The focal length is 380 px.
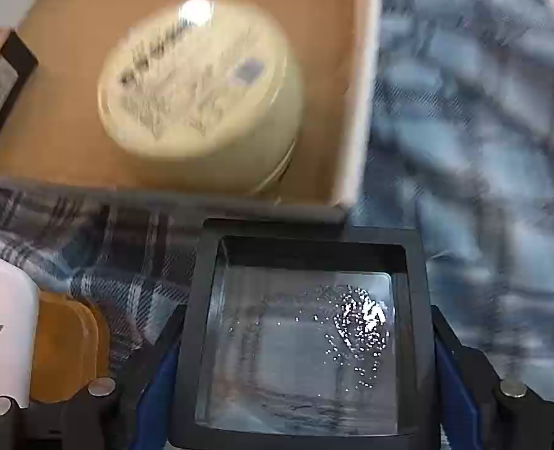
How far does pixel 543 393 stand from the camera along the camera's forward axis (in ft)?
0.354

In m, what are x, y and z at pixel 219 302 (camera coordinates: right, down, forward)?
(-0.018, 0.024, 0.115)

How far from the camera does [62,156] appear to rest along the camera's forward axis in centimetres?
16.3

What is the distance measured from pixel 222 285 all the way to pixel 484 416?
86 mm

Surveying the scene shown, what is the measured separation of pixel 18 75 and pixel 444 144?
22.9 centimetres

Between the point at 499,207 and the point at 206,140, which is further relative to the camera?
the point at 499,207

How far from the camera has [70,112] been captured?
0.559ft

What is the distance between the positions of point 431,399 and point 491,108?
0.454 ft

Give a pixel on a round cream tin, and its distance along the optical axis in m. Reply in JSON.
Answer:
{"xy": [199, 85], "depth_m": 0.110}

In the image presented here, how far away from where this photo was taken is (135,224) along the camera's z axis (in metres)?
0.151

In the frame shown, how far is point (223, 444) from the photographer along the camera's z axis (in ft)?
0.271

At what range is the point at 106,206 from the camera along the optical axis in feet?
0.501

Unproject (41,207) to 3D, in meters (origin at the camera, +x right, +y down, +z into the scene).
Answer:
(-0.113, -0.007, 0.157)

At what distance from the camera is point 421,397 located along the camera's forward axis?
0.085 meters

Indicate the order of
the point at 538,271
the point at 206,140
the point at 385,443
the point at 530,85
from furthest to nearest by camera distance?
the point at 530,85 → the point at 538,271 → the point at 206,140 → the point at 385,443

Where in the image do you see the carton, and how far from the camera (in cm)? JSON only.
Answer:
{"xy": [359, 60], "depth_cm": 12.0}

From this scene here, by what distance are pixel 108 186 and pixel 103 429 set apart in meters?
0.075

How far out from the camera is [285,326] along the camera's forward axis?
12.4cm

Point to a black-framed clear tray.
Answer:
(304,246)

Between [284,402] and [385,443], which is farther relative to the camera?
[284,402]
